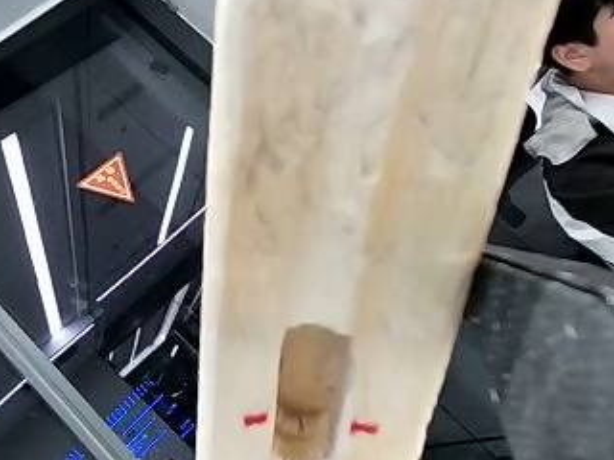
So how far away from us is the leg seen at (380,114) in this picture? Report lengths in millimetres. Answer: 73
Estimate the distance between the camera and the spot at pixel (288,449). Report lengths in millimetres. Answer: 88
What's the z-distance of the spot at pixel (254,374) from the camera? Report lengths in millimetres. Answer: 83
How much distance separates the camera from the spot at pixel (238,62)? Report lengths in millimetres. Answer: 69
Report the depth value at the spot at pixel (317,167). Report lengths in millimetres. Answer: 75
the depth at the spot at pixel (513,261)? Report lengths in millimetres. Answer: 79
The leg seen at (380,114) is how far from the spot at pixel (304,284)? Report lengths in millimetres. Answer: 24
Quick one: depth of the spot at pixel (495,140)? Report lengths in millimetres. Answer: 78
